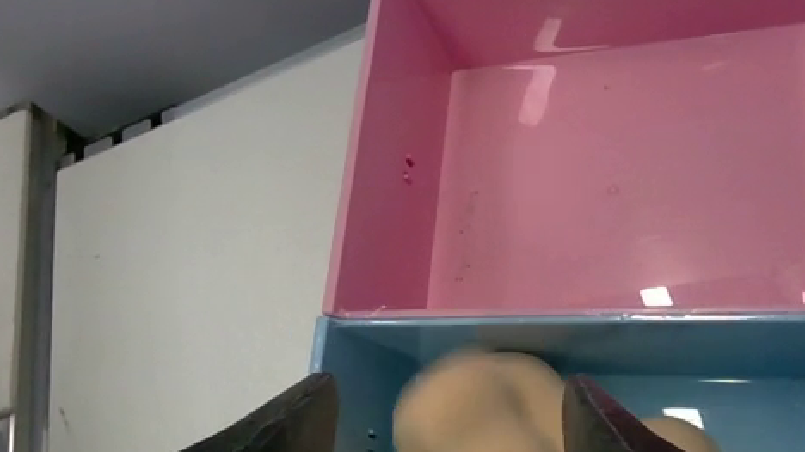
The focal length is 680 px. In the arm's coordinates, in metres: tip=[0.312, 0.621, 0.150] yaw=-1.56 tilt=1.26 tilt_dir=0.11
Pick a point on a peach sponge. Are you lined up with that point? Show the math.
Peach sponge: at (484, 449)
Spot straight below the gripper: (523, 448)
Error right in the picture ≈ -0.012 m
Error up in the picture ≈ 0.000 m
Picture right, in the arm's axes = (cos(yaw), sin(yaw)) = (cos(-1.56), sin(-1.56)) = (0.011, -1.000)
Picture up, in the arm's axes = (-sin(yaw), cos(yaw)) = (1.000, 0.011)
Move = error right × picture right + error up × picture up = -0.012 × (0.011, -1.000) + 0.000 × (1.000, 0.011) = (0.000, 0.012) m
Goal = tip + move = (0.312, 0.621) + (0.000, 0.012) = (0.312, 0.633) m
Length of the move = √(0.000² + 0.012²) = 0.012 m
Lined up (within 0.02 m)? 0.012 < 0.02, so yes
